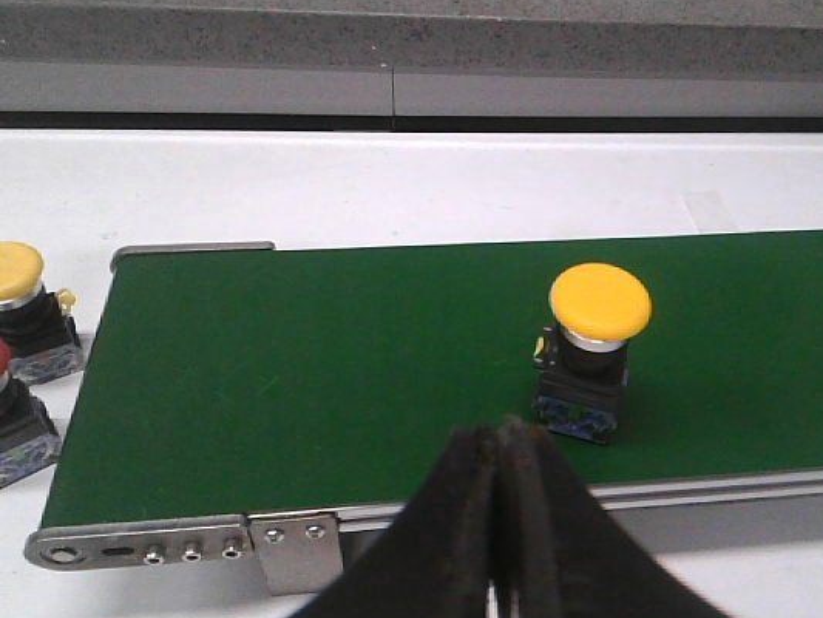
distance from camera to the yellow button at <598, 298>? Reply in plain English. The camera is separated from the yellow button at <598, 298> by 0.292 m.
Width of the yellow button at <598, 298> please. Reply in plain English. The yellow button at <598, 298> measures 0.038 m across.
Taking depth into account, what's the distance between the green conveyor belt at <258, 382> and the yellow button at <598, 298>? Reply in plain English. The distance separating the green conveyor belt at <258, 382> and the yellow button at <598, 298> is roughly 0.155 m.
